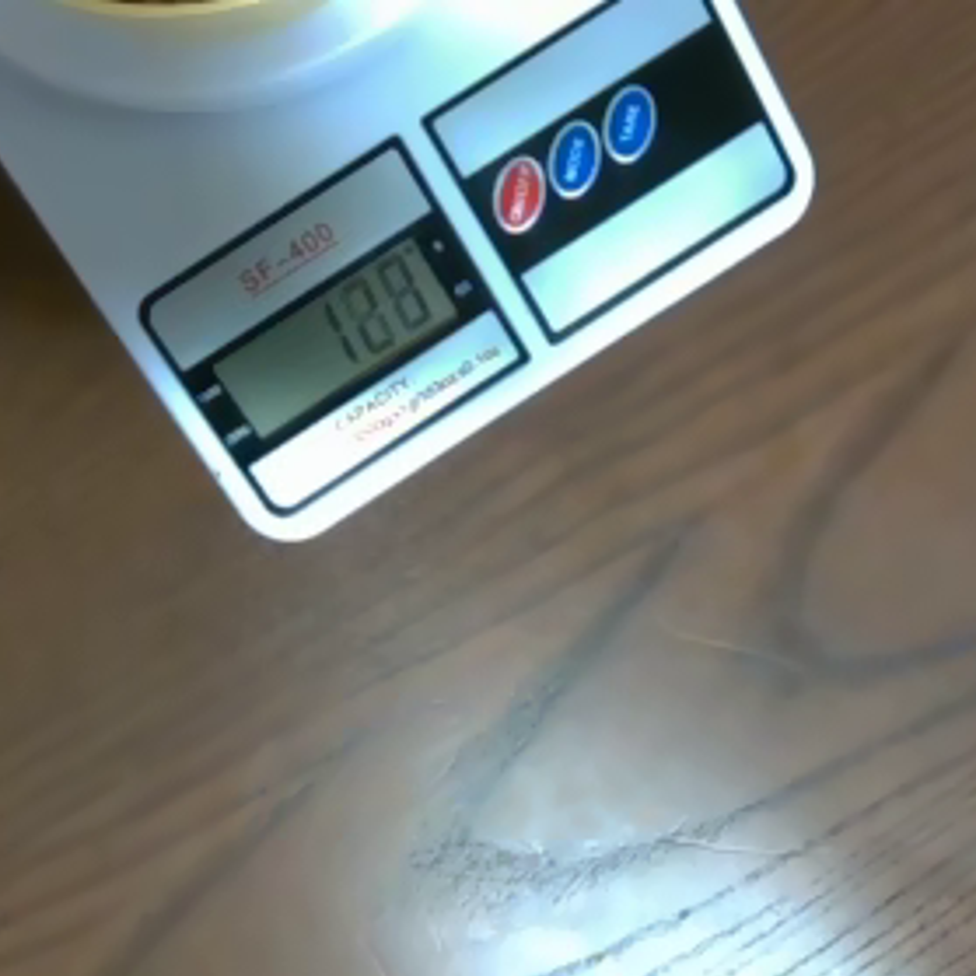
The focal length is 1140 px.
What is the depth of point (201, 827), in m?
0.276
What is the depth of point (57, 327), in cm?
26.0
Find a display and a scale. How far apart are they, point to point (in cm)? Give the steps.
Display: pixel (358, 327), depth ≈ 24.9 cm
Scale: pixel (379, 197), depth ≈ 24.2 cm
Gap in the image plane ≈ 2.7 cm
Depth gap = 24.9 − 24.2 = 0.7 cm
Total distance = √(gap in the image plane² + depth gap²) = √(2.7² + 0.7²) = 2.8 cm
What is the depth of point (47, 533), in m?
0.265
